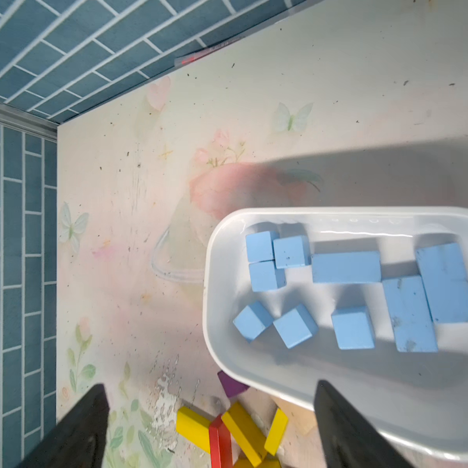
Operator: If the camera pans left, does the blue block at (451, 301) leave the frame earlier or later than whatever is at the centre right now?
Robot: Earlier.
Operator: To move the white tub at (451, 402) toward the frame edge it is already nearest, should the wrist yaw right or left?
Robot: Left.
